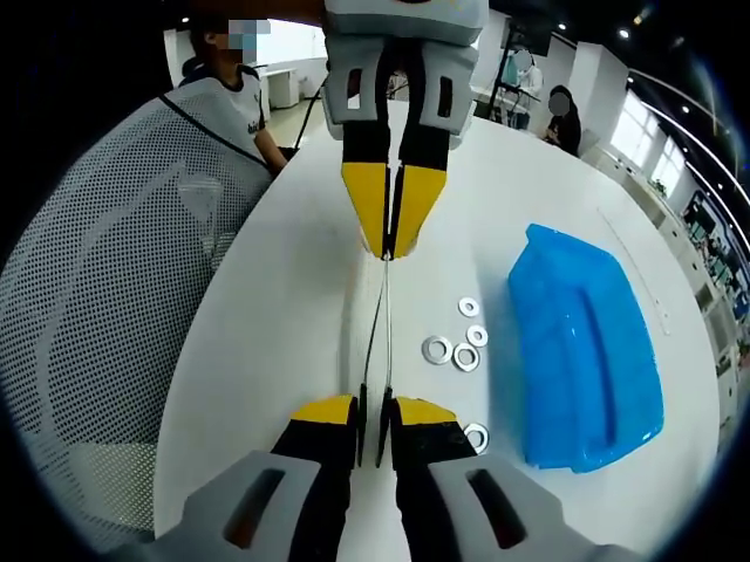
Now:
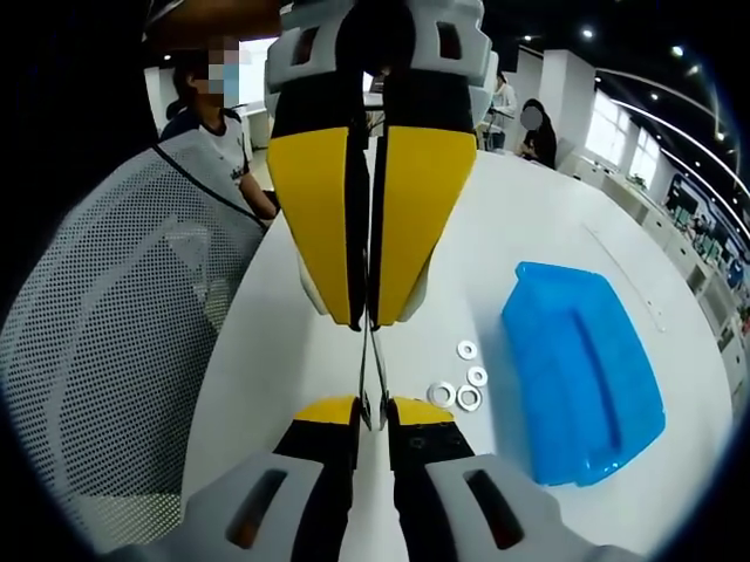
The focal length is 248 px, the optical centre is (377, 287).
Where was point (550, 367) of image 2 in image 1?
[554, 334]
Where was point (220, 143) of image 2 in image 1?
[237, 99]
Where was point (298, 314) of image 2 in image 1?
[297, 254]
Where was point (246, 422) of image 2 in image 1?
[231, 360]
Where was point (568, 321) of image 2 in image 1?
[576, 298]
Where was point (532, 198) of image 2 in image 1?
[550, 176]
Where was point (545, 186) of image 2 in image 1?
[565, 168]
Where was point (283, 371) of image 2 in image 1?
[274, 310]
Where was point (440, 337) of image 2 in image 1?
[441, 291]
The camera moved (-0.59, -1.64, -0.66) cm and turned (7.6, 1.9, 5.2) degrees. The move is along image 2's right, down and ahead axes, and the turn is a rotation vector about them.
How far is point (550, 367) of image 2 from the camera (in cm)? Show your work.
In image 1: (554, 334)
Lens distortion: too large to triangulate
Depth ~ 12.1 cm
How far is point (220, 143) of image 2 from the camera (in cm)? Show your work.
In image 1: (237, 99)
Lens distortion: too large to triangulate
Depth ~ 54.4 cm
